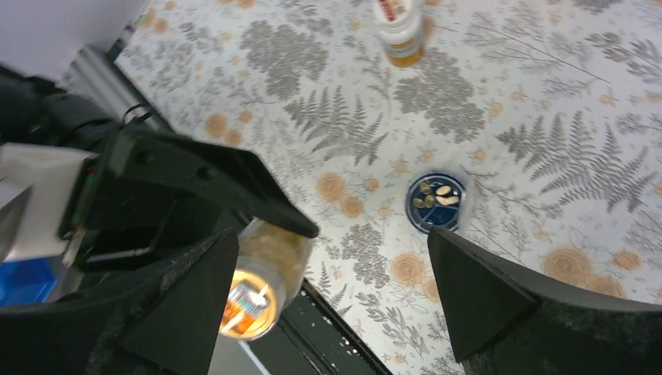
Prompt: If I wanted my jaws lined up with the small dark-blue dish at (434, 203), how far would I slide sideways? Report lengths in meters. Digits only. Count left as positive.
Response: -0.122

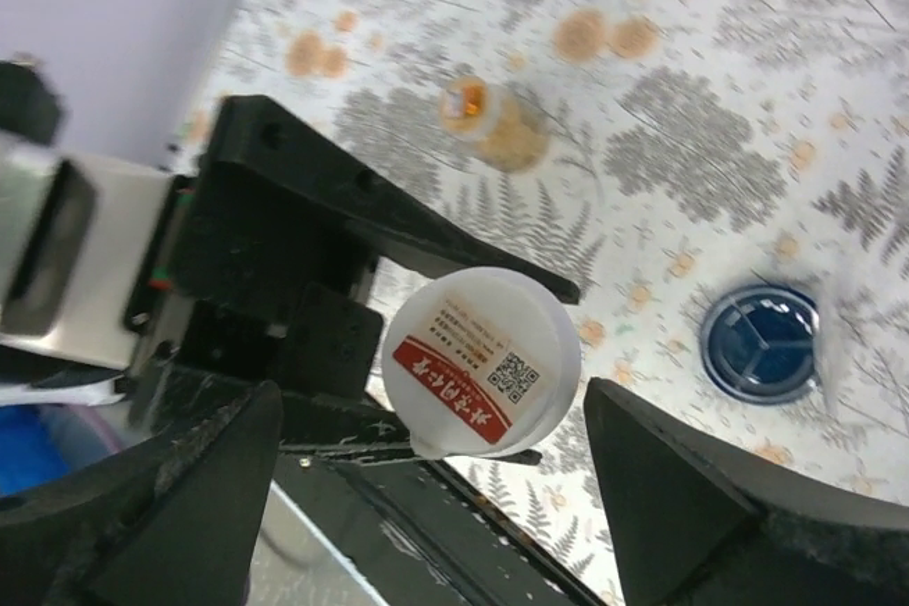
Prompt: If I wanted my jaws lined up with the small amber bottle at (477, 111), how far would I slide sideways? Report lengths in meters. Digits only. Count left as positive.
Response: -0.027

